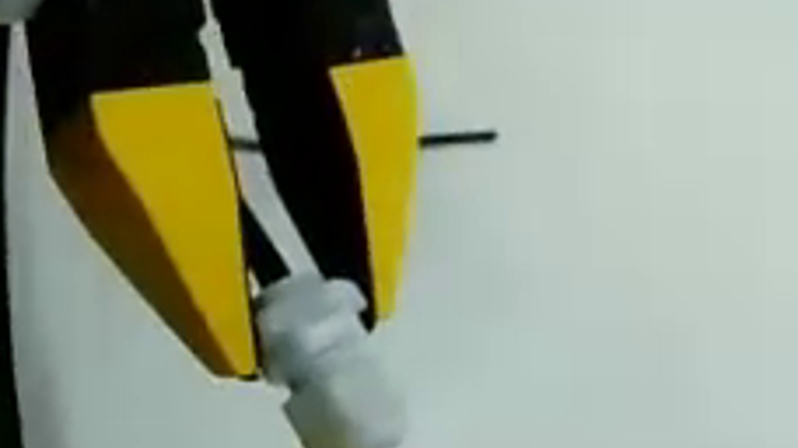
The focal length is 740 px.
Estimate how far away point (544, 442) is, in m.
0.30
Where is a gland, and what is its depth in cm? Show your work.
Location: (323, 369)
Edges: (289, 390), (377, 347)
Span in pixels = sqrt((377 - 289)**2 + (390 - 347)**2) = 98 px
True span ~ 1.6 cm
Distance from the camera = focal length * true span / span in pixels = 740 * 1.6 / 98 = 12.1 cm
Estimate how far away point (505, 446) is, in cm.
29.6
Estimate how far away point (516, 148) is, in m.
0.43
